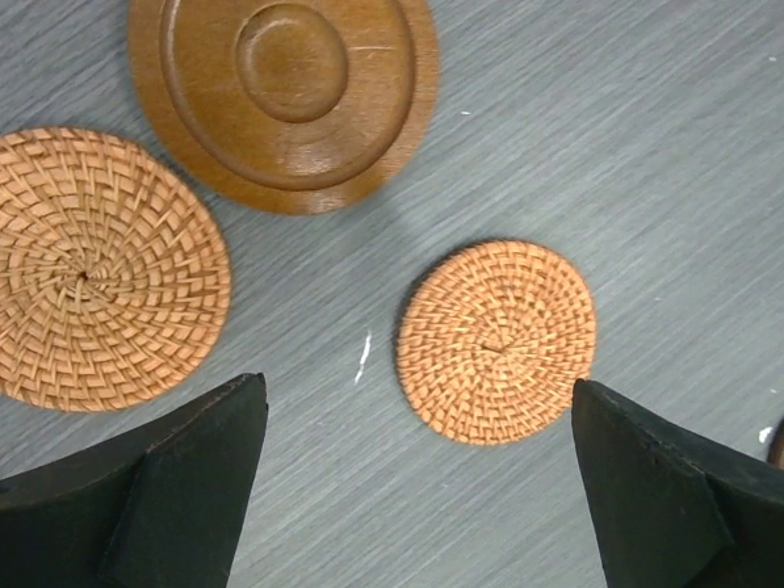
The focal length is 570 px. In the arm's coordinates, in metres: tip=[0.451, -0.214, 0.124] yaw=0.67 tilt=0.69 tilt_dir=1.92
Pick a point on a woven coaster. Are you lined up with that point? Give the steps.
Woven coaster: at (68, 261)
Where the gripper would land, going straight down: (361, 310)
Gap right in the picture ~ -0.109 m
Gap up in the picture ~ 0.025 m
Picture right, in the arm's axes = (cos(yaw), sin(yaw)) = (cos(0.67), sin(0.67)) = (0.784, 0.621)
Picture up, in the arm's axes = (-sin(yaw), cos(yaw)) = (-0.621, 0.784)
Move = gap right * picture right + gap up * picture up = -0.109 * (0.784, 0.621) + 0.025 * (-0.621, 0.784) = (-0.101, -0.048) m
New position = tip + move = (0.451, -0.214) + (-0.101, -0.048) = (0.350, -0.262) m
Distance to move = sqrt((-0.101)**2 + (-0.048)**2) = 0.112 m
Lined up (within 0.02 m)? 0.112 >= 0.02, so no
